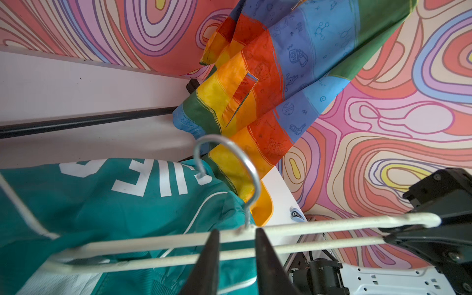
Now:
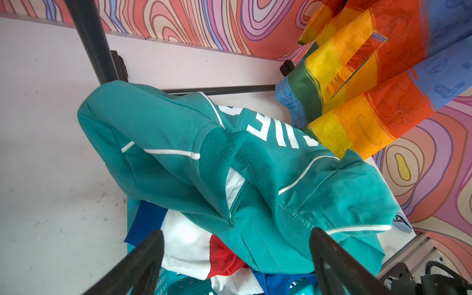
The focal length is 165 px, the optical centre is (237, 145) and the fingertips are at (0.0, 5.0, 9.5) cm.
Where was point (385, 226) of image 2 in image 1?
[251, 280]
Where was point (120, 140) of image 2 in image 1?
out of view
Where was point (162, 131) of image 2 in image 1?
out of view
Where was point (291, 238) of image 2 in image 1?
out of view
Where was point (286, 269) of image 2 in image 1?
out of view
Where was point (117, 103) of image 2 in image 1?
out of view
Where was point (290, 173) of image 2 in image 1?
[177, 226]
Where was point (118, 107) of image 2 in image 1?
out of view
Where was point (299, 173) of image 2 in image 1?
[187, 224]
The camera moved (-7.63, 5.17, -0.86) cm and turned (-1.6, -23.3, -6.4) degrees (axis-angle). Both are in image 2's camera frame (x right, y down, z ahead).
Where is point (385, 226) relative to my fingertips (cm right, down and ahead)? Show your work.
In image 1: (251, 280)
Lens distortion: small
Without the rotation = (251, 280) rotated by (1.6, 23.3, 6.4) degrees = (306, 291)
Shift in x = 306 - 385 = -79 px
Pixels from centre = 306 - 237 = 69 px
Depth = (focal length × move right - pixels from centre × move ahead) / shift = (165 × (-7.63) - 69 × (-0.86)) / (-79) = (-1258.95 - (-59.34)) / (-79) = -1199.61 / (-79) = 15.2 cm
Right of the camera ≈ 13.7 cm
Down from the camera ≈ 7.0 cm
Offset = (right, down, depth) - fingertips = (13.7, 7.0, 15.2) - (0.0, 5.0, 9.5) = (13.7, 2.0, 5.7) cm
Between the fingers? no
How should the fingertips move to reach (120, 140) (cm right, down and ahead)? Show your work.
In image 1: out of view, so can't triangulate
Estimated depth ≈ 15.7 cm
Right of the camera = (x - centre x) × depth / focal length = (120 - 237) × 15.7 / 165 = -11.1 cm
Down from the camera = (y - centre y) × depth / focal length = (140 - 145) × 15.7 / 165 = -0.5 cm
Offset = (right, down, depth) - fingertips = (-11.1, -0.5, 15.7) - (0.0, 5.0, 9.5) = (-11.1, -5.5, 6.2) cm
Between the fingers? no
